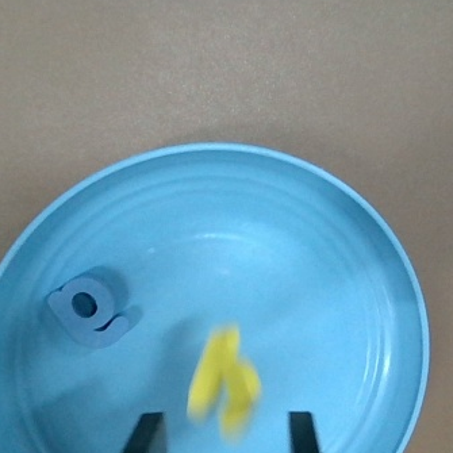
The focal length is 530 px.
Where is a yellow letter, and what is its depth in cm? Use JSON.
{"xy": [231, 384], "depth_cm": 24.2}
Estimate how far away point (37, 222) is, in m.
0.20
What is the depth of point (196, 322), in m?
0.24
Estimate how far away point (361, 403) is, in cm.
25.4
